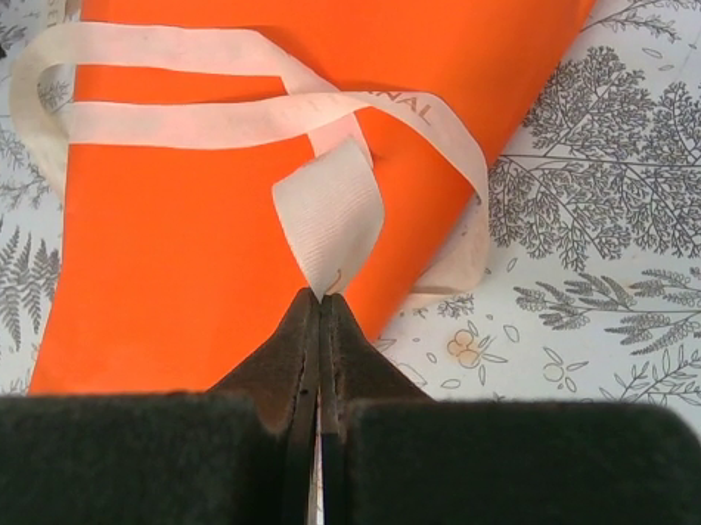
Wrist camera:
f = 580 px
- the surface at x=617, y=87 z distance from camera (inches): 11
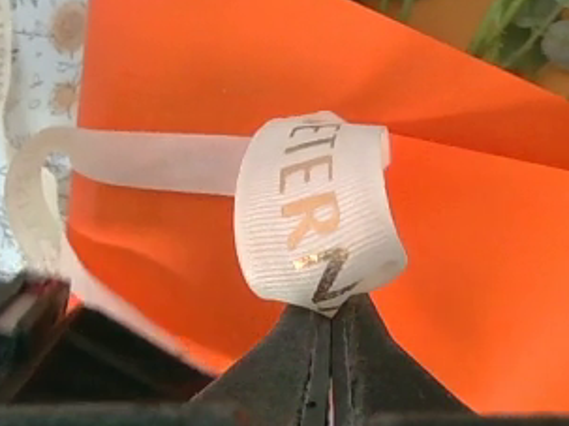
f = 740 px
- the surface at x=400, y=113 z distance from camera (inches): 11
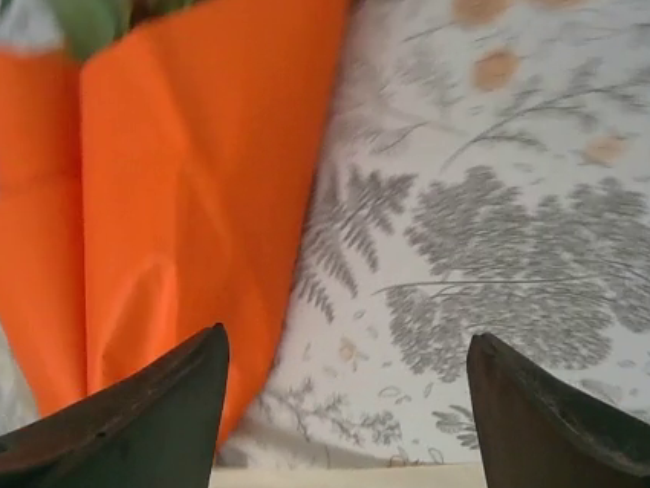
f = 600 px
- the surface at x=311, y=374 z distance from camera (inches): 13
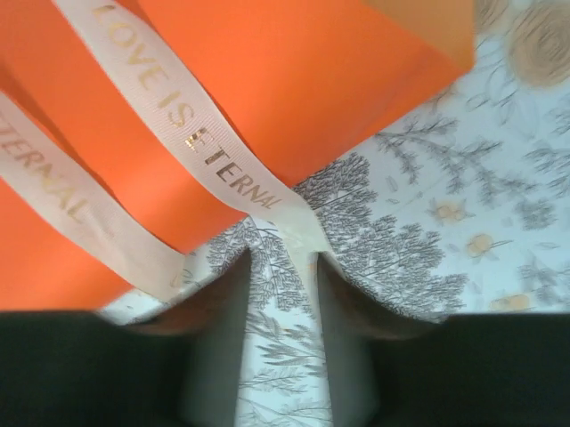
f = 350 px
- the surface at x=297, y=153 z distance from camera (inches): 6
